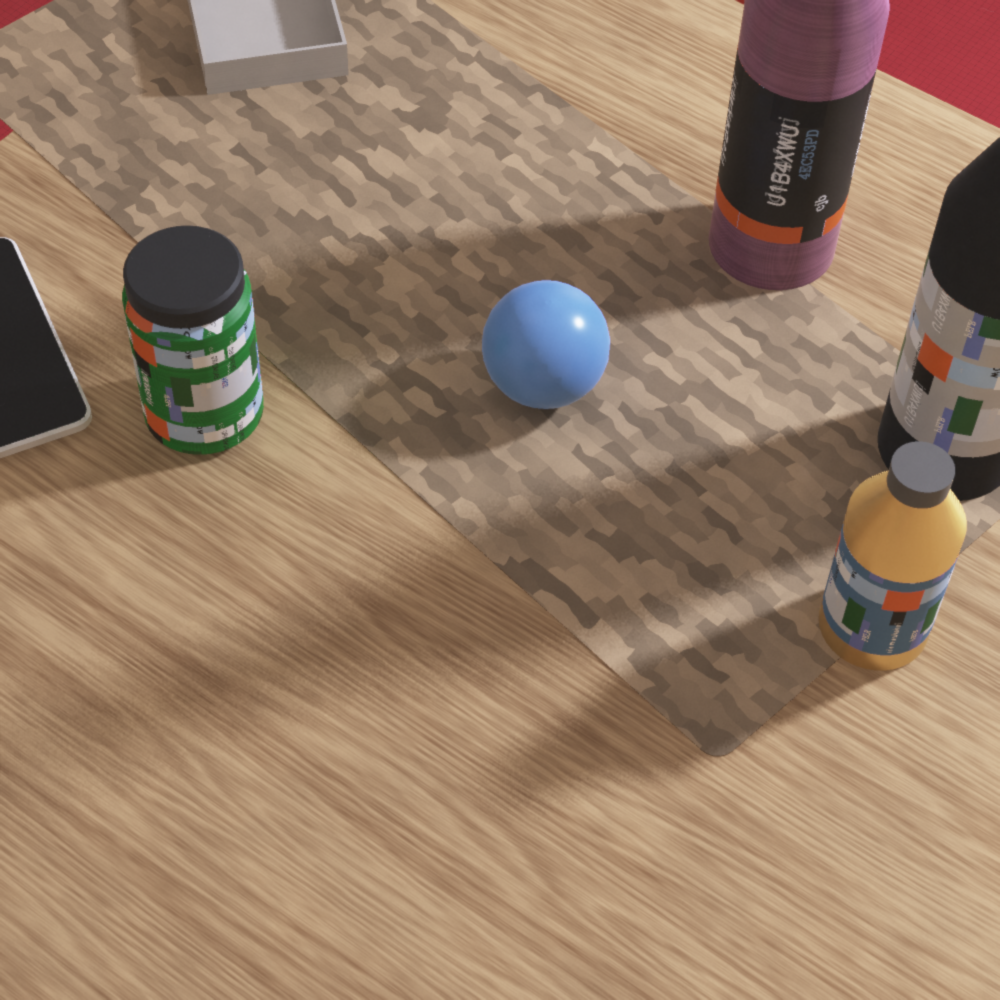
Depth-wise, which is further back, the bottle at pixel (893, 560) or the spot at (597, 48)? The spot at (597, 48).
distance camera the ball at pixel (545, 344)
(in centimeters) 110.7cm.
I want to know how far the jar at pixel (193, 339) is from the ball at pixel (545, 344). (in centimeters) 18.9cm.
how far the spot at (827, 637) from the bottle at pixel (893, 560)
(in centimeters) 9.4cm.
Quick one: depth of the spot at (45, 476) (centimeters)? 112.7cm.
